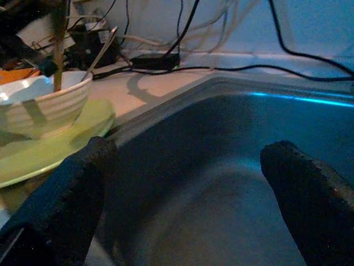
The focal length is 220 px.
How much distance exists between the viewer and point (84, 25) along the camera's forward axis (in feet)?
2.232

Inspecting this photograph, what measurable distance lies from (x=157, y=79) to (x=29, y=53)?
0.313m

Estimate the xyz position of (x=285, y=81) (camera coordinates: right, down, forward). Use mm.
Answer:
(198, -86, 400)

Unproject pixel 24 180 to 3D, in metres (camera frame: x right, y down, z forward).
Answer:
(-0.145, 0.049, 0.212)

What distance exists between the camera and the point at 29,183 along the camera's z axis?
0.700 ft

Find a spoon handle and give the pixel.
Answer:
(102,49)

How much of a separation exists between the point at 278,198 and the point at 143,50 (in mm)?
648

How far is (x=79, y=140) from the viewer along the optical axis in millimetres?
267

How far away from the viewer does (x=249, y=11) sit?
1.383ft

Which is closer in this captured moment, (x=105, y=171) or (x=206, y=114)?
(x=105, y=171)

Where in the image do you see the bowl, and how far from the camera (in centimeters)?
(41, 108), 23.9 centimeters

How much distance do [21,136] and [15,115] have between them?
0.074 m

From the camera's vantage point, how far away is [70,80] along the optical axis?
0.331 m

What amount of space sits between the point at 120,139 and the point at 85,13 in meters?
0.713

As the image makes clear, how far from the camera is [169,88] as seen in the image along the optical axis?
455 millimetres

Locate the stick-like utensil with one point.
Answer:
[57,46]

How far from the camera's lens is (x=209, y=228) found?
1.150ft

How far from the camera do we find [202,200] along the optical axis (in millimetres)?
395

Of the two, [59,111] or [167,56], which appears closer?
[59,111]

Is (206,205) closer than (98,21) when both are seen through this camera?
Yes
